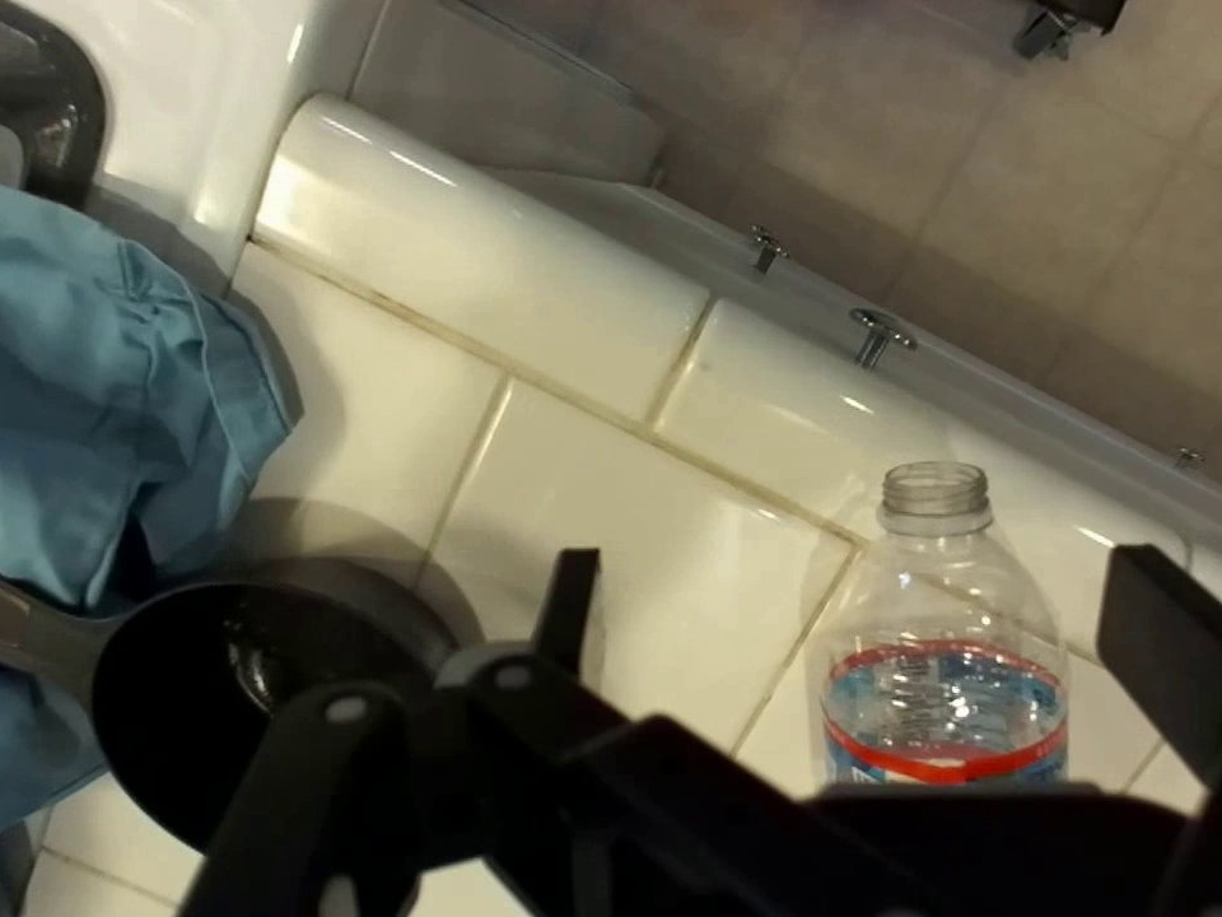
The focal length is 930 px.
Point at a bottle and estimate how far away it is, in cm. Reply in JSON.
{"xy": [940, 653], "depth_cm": 23.2}
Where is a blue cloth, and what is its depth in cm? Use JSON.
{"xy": [74, 412], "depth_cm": 25.6}
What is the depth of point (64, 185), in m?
0.258
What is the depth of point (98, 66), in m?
0.251
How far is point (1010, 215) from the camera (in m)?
1.135
